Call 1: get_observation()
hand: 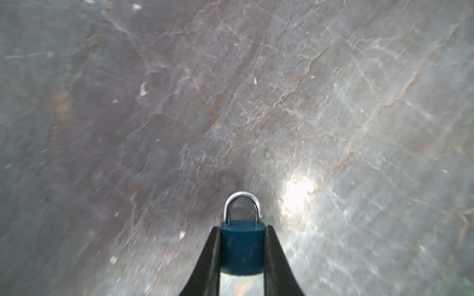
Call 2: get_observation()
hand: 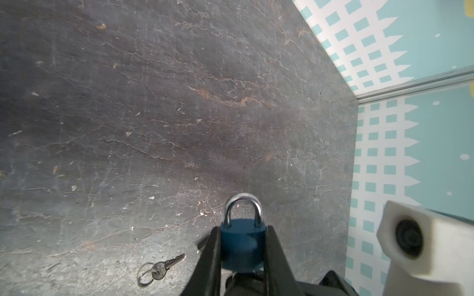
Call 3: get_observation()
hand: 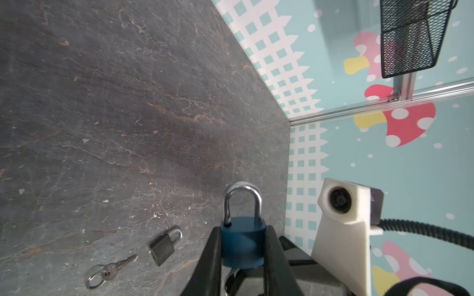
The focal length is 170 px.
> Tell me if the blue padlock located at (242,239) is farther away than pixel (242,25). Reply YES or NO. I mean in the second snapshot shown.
NO
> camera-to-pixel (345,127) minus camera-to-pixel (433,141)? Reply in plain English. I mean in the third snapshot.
The range offset of pixel (345,127) beyond pixel (433,141) is 18.2 cm.
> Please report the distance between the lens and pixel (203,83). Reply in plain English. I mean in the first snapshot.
Pixel (203,83) sits 10.6 cm from the camera.
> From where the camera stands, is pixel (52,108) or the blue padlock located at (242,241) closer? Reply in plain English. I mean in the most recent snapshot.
When pixel (52,108) and the blue padlock located at (242,241) are compared by distance to the camera, the closer is the blue padlock located at (242,241).
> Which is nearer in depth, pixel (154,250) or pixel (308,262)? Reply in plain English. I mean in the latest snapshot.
Pixel (154,250) and pixel (308,262) differ in depth, and the closer of them is pixel (308,262).
